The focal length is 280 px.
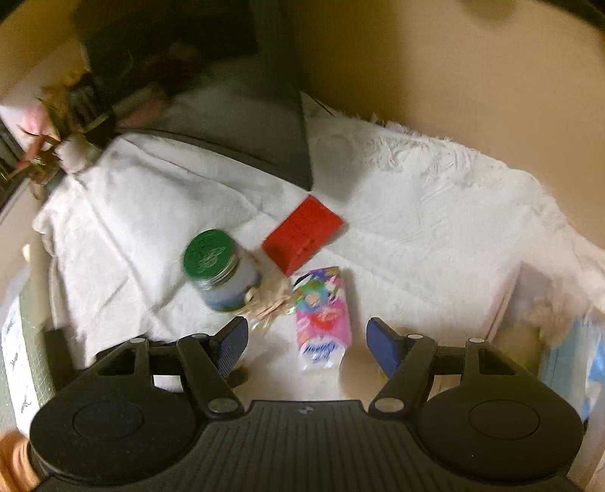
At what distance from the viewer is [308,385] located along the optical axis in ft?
0.881

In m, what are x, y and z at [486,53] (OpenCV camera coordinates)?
(0.175, -0.201, 0.181)

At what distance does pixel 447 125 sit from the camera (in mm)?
279

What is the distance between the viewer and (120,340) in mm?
336

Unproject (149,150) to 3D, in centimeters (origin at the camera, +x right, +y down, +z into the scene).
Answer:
(-34.8, -24.2, 53.2)

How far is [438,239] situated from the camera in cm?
30.9

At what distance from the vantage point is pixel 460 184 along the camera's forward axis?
0.278 m

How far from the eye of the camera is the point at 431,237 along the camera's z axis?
312 millimetres

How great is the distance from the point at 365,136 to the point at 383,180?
0.192 ft

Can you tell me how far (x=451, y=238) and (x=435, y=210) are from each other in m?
0.037

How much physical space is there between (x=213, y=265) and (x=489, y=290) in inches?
11.92

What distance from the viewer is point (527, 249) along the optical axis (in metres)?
0.254

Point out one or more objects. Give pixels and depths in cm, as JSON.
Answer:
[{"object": "colourful tissue pack", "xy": [321, 314], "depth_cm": 28.1}, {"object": "green-lidded jar", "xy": [219, 273], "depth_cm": 27.5}, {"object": "red box", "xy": [303, 235], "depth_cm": 36.3}, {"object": "pale container wall", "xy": [507, 303], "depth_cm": 21.7}, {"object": "dark block", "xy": [246, 114], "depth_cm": 28.8}]

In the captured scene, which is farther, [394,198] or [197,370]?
[394,198]

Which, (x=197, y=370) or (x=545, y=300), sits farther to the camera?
(x=545, y=300)

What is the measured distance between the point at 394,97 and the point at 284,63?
0.520 ft

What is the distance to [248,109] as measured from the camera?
27.9 cm

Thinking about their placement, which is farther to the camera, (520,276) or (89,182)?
(89,182)
